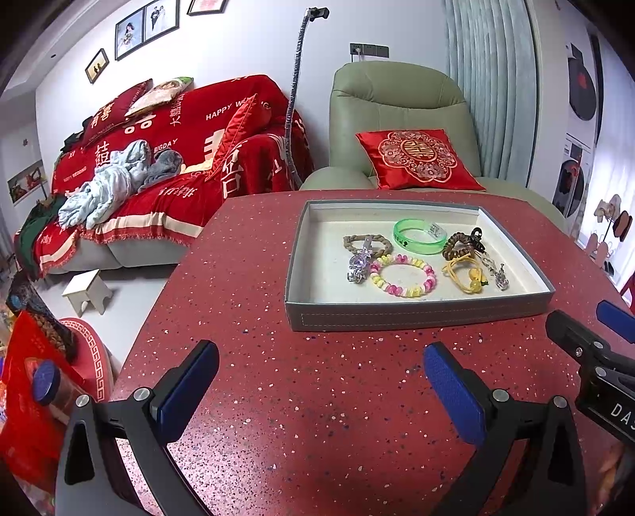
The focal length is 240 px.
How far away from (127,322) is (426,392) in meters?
1.30

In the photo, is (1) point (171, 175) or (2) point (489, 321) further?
(1) point (171, 175)

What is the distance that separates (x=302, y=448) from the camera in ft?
0.44

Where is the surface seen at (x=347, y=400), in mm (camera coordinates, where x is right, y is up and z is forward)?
(20, -94, 161)

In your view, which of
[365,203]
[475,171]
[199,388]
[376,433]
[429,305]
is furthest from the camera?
[475,171]

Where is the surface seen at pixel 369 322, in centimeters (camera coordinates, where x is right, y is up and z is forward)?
(4.2, -4.3, 20.1)

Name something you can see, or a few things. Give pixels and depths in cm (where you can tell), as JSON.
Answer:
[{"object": "braided brown band", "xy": [367, 244]}, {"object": "grey tray", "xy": [417, 316], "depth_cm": 19.3}, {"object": "small white stool", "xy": [87, 292]}, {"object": "green bangle", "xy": [420, 236]}, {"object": "yellow hair tie", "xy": [466, 274]}, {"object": "red-covered sofa", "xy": [193, 144], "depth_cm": 117.3}]

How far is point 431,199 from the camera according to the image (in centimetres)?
44.6

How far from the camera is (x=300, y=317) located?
7.86 inches

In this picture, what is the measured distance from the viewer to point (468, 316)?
193 millimetres

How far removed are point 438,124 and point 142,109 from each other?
1.76 metres

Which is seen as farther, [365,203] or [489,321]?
[365,203]

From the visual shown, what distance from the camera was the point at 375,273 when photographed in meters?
0.26

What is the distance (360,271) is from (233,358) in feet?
0.51

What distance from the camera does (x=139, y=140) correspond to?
1075 millimetres

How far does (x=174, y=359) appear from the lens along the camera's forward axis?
0.19 m

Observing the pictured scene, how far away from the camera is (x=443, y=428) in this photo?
0.435ft

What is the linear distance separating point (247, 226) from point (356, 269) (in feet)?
0.70
